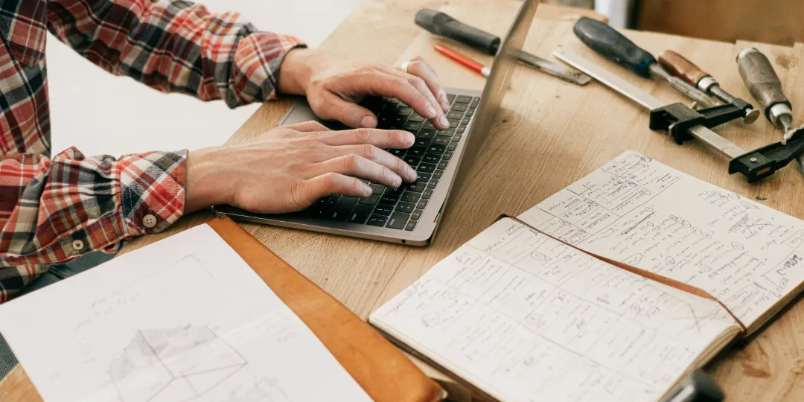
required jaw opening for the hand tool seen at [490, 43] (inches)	1
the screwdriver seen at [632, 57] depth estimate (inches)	43
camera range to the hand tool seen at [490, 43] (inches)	46
